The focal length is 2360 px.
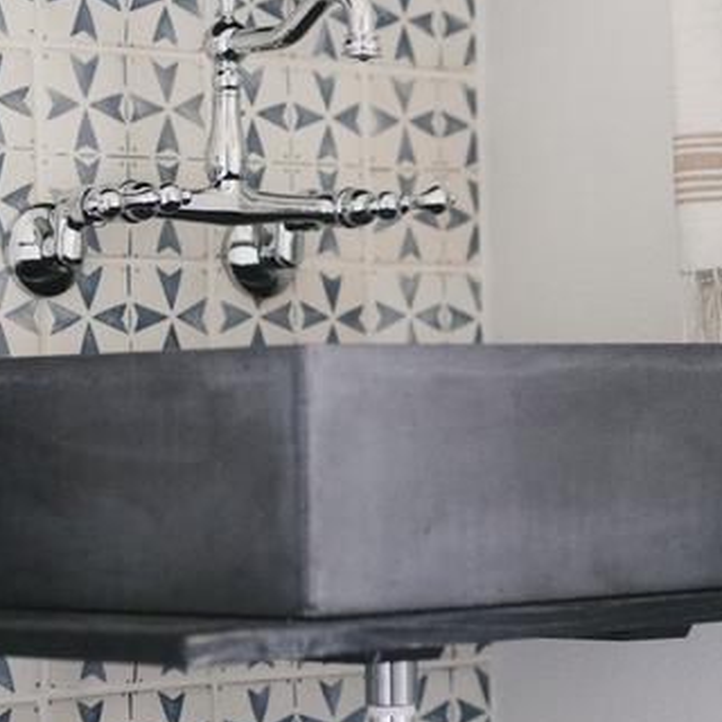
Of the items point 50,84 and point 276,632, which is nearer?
point 276,632

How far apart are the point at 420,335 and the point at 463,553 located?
575mm

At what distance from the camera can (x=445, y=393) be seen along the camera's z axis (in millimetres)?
1546

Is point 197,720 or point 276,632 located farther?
point 197,720

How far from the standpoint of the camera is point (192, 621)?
1.49m

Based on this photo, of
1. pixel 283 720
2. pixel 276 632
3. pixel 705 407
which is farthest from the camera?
pixel 283 720

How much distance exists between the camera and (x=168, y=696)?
1.93 meters

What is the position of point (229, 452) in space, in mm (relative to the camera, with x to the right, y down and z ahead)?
(-85, 59, 1525)

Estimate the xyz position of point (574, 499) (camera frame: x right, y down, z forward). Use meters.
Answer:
(0.14, 0.09, 1.60)

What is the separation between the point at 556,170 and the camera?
6.82 feet

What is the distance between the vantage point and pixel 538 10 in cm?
209

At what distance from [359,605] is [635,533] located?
0.24 meters

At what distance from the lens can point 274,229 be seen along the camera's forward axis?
1.95m

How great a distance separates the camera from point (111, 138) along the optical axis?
76.1 inches

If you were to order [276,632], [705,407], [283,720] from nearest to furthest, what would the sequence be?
[276,632] < [705,407] < [283,720]

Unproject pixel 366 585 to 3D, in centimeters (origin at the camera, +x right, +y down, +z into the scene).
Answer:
(0, 14, 149)

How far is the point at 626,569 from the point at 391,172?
1.89ft

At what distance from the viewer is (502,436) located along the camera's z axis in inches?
61.8

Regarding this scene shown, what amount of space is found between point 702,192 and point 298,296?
1.26 ft

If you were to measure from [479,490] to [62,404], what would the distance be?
0.31 metres

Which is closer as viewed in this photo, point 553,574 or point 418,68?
point 553,574

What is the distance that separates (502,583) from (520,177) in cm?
64

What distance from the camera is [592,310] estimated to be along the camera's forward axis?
205 cm
